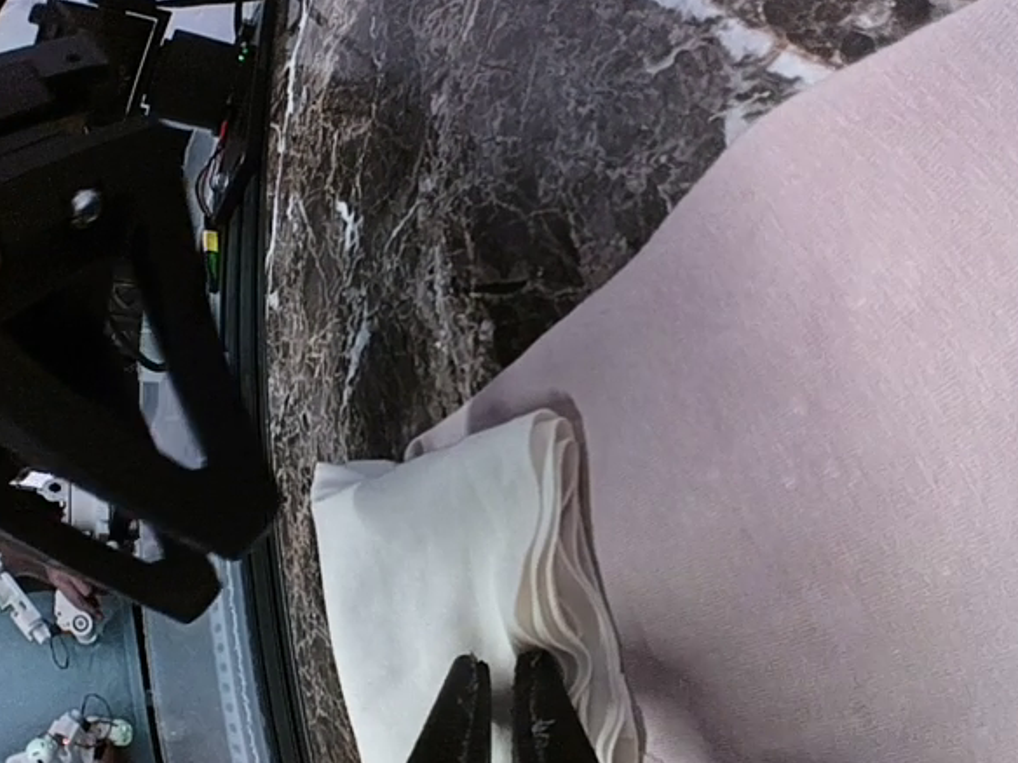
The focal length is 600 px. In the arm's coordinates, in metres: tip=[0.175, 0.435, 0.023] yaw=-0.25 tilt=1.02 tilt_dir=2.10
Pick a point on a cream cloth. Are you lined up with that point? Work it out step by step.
Cream cloth: pixel (457, 549)
Going straight down, the gripper lands at: (500, 703)
Offset right in the picture ≈ -0.005 m
Offset up in the picture ≈ 0.028 m
Picture right, in the arm's axes = (cos(yaw), sin(yaw)) = (cos(-0.25), sin(-0.25)) = (0.969, -0.247)
Picture up, in the arm's axes = (-sin(yaw), cos(yaw)) = (0.247, 0.969)
Move = offset right × picture right + offset up × picture up = -0.005 × (0.969, -0.247) + 0.028 × (0.247, 0.969) = (0.002, 0.028) m
New position = tip + move = (0.175, 0.435) + (0.002, 0.028) = (0.177, 0.463) m
Length of the move = √(0.002² + 0.028²) = 0.028 m
Lined up (within 0.02 m)? 0.028 ≥ 0.02, so no
